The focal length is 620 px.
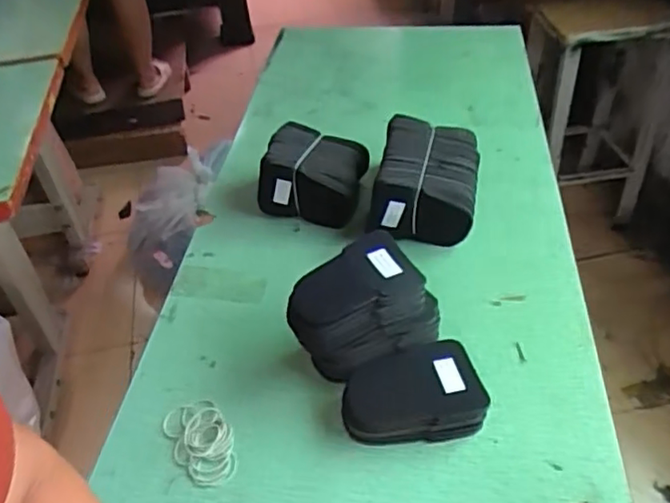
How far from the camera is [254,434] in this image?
65.0 centimetres

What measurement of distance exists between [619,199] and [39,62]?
1555 millimetres

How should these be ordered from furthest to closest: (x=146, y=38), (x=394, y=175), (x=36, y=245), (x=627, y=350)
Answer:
(x=146, y=38) > (x=36, y=245) > (x=627, y=350) > (x=394, y=175)

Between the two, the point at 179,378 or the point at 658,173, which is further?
the point at 658,173

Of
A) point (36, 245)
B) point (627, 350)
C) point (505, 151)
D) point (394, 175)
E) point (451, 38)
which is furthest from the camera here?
point (36, 245)

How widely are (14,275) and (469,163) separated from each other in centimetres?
111.9

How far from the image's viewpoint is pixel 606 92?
1.863 metres

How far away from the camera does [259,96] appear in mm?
1182

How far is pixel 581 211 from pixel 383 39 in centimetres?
98.2

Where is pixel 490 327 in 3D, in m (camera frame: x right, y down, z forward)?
(0.185, 0.090, 0.734)

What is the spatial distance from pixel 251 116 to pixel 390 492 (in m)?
0.728

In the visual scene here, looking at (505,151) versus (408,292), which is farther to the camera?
(505,151)

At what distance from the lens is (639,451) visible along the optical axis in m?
1.379

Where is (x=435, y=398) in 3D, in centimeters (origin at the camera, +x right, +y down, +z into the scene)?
(10.2, 14.9, 62.6)

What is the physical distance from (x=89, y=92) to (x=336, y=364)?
2.005m

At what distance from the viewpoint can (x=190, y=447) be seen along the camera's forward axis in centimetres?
63.1

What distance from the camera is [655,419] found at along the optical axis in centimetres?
143.7

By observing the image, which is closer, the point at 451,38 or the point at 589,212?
the point at 451,38

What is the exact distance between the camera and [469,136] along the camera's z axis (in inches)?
35.41

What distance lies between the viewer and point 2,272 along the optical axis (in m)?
1.432

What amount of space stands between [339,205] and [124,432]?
400 millimetres

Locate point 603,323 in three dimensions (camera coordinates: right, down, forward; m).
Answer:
(0.718, 0.194, 1.655)

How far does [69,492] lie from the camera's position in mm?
370
